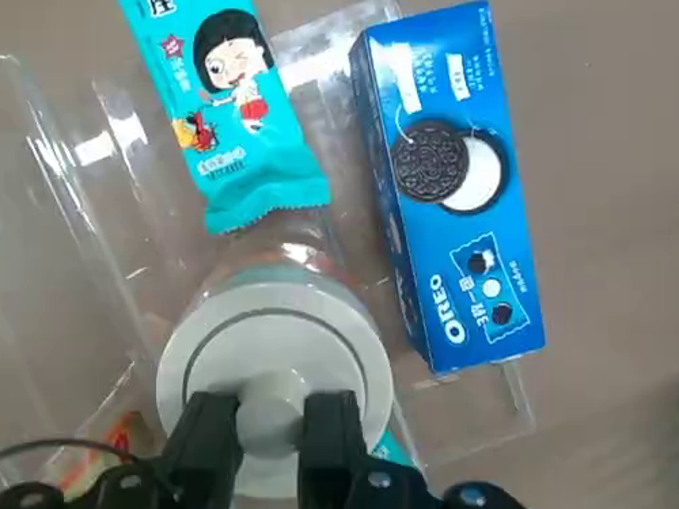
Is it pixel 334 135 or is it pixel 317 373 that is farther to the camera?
pixel 334 135

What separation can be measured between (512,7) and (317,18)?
121 mm

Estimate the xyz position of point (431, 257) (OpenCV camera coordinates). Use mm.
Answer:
(45, 1, 264)

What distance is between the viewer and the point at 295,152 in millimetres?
209

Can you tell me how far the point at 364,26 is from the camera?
31.9cm

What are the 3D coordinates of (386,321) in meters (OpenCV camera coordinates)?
(0.031, 0.044, 0.353)

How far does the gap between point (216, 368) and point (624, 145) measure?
0.314m

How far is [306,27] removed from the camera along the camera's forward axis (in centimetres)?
31.5

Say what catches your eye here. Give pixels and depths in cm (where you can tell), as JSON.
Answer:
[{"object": "teal snack packet", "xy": [212, 78], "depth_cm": 19.7}, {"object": "blue Oreo box", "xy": [450, 186], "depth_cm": 25.9}, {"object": "metal lid", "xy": [269, 369], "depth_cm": 15.6}, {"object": "glass cookie jar", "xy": [317, 277]}]

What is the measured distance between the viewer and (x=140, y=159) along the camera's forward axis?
12.45 inches

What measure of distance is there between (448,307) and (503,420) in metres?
0.154

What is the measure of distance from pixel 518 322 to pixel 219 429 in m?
0.191

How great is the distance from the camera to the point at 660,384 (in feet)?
1.271

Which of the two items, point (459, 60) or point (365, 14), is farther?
point (365, 14)

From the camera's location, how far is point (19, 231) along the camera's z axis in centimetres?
31.5

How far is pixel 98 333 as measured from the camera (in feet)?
1.091

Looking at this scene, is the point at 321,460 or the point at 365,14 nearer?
the point at 321,460

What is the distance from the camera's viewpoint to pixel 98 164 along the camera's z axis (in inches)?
12.36
